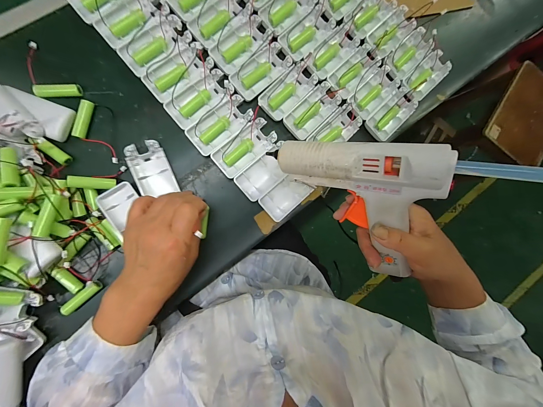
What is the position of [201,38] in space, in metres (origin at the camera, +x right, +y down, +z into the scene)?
(-0.098, -0.231, 0.332)

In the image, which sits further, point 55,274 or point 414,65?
point 414,65

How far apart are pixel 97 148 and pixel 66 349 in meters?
0.239

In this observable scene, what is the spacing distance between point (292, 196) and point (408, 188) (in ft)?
0.538

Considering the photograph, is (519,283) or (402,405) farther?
(519,283)

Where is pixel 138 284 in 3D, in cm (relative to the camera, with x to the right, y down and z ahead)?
(-14.3, 8.7, 25.4)

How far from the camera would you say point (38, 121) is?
0.292 metres

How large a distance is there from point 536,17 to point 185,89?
2.029ft

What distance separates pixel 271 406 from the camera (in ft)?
0.586

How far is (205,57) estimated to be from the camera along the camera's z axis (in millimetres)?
334

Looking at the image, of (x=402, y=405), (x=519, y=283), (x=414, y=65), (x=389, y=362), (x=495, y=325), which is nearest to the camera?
(x=402, y=405)

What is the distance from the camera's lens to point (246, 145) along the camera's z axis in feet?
1.114

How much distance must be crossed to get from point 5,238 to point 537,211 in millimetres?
2148

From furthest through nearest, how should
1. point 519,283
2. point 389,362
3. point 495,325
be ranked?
point 519,283 > point 495,325 > point 389,362

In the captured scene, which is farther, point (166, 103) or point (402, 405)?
point (166, 103)

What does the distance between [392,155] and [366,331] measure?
0.180 meters

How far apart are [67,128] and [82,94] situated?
4.9cm

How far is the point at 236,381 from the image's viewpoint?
0.646ft

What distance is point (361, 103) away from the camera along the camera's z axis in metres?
0.370

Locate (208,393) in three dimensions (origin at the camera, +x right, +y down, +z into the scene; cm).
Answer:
(-4.7, 14.3, 17.9)

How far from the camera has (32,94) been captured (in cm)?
29.4

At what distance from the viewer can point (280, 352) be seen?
22.2 centimetres

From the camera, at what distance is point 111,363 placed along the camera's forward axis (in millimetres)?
251
